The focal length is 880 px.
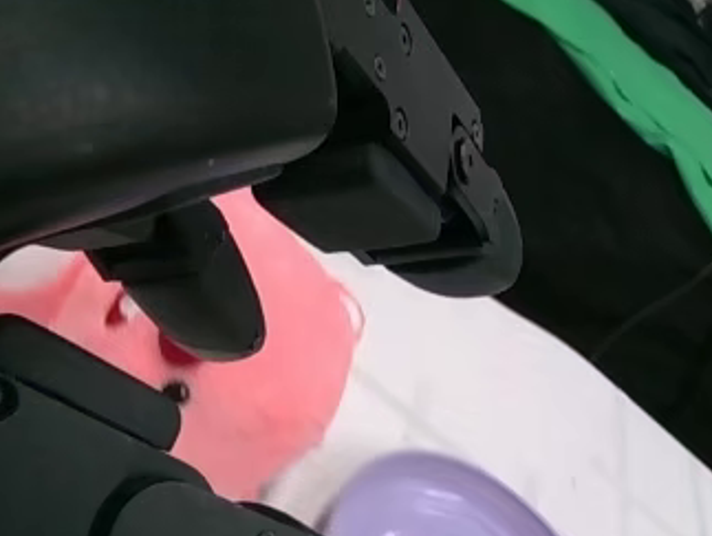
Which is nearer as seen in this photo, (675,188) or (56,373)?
(56,373)

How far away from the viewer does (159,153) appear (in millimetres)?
76

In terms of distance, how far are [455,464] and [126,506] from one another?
38.8 cm

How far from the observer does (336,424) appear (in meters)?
0.449

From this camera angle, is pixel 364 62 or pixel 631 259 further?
pixel 631 259

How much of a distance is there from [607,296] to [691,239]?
10.5 cm

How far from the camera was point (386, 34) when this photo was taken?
0.128 metres

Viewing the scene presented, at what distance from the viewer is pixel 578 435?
619mm

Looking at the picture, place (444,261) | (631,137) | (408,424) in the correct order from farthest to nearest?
(631,137), (408,424), (444,261)

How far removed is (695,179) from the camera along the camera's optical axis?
2.953ft

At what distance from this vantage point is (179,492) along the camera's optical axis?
101 mm

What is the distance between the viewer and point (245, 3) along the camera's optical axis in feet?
0.275

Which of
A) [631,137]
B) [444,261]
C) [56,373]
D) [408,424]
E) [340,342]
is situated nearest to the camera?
[56,373]

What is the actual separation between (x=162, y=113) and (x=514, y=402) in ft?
1.764

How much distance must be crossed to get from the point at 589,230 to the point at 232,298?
2.689 ft

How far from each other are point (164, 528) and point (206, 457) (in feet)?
0.676

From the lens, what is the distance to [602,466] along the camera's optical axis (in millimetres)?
616

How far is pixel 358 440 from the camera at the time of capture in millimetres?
454

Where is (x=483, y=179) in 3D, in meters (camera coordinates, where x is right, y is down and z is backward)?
(0.022, -0.015, -0.152)

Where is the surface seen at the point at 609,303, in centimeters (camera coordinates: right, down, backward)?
(27.9, 4.0, -96.6)

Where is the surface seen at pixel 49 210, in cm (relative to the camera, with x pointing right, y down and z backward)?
(-2.4, -0.4, -7.0)

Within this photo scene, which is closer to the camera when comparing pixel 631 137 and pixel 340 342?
pixel 340 342

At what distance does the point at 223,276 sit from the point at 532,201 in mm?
804
